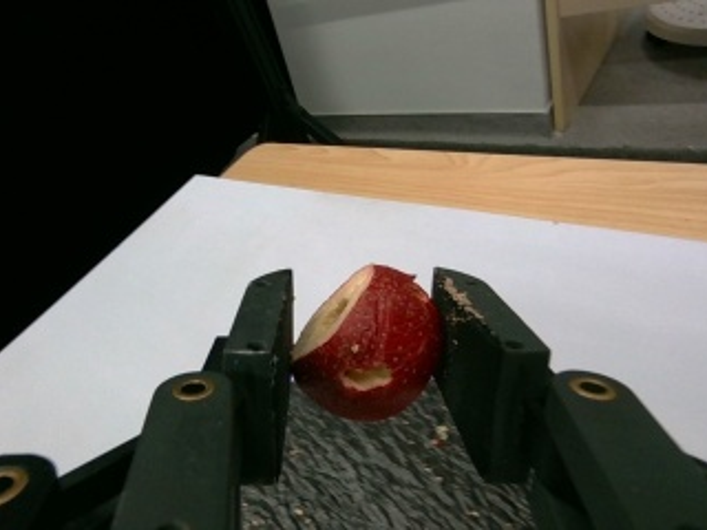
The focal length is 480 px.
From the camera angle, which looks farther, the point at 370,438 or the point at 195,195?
the point at 195,195

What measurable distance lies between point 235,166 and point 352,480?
417 mm

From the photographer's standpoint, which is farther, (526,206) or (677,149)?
(677,149)

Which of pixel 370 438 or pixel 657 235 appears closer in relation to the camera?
pixel 370 438

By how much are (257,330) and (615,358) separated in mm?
225

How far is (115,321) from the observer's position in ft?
1.33

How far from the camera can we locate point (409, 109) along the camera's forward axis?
5.107 ft

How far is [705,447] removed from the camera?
0.21 m

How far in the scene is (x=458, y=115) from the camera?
1.50 m

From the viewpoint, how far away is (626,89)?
4.583 feet

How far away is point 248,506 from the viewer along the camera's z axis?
23.6 cm

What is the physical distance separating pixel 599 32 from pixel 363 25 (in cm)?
68.9

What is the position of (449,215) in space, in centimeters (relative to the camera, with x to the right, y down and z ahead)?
(7.0, -3.7, 36.1)

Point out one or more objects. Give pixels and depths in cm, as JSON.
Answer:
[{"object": "plate", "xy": [363, 473], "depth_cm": 23.0}]

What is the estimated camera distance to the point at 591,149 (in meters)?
1.26

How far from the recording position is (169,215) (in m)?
0.51

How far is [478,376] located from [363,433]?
0.575ft

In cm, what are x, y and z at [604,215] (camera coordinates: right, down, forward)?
(16.5, -3.3, 32.7)
